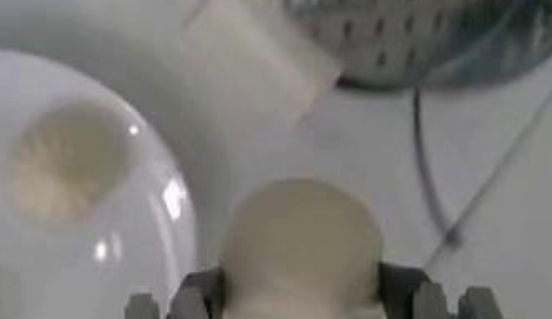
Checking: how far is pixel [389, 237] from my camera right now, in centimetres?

57.9 cm

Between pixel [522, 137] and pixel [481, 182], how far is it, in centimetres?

7.8 cm

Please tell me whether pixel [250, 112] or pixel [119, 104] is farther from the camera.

Pixel [250, 112]

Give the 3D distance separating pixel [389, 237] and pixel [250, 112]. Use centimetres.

20.3 cm

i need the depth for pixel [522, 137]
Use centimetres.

63.0 cm

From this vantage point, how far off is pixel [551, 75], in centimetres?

63.3 cm

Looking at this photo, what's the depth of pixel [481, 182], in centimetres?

61.2 cm

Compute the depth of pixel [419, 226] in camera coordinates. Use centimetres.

59.0 cm

